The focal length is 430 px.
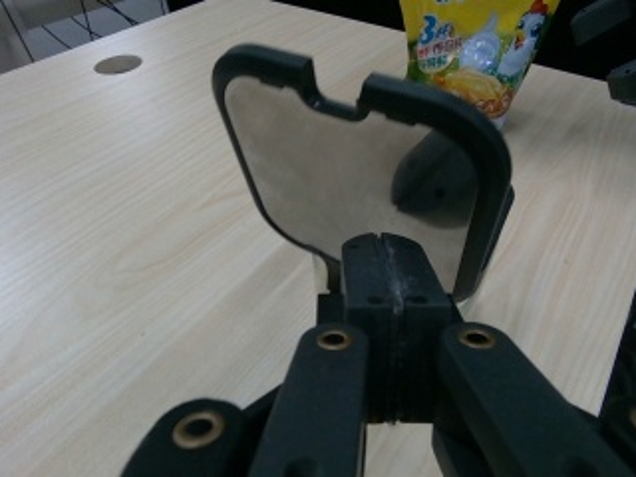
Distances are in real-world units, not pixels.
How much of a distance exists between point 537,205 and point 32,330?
31.8cm

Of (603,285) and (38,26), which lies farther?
(38,26)

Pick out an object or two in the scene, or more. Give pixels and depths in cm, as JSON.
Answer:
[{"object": "yellow pouch", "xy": [468, 46], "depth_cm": 30.6}]

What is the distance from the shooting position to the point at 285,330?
23.1 centimetres

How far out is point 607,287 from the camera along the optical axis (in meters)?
0.240

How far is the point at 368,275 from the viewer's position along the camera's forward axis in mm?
91

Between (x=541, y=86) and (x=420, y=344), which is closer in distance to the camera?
(x=420, y=344)

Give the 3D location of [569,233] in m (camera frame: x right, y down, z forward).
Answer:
(0.164, -0.003, 0.271)

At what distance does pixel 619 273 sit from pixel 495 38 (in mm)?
183

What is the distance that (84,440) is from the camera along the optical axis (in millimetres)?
197

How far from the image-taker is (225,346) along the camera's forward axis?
226 millimetres

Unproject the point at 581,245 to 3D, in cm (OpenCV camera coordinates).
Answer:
(16.8, 0.4, 26.3)

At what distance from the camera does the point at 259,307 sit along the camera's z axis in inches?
9.54

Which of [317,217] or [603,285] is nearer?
[317,217]

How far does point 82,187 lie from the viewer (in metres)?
0.324

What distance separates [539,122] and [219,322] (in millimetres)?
315

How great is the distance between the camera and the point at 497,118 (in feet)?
1.106
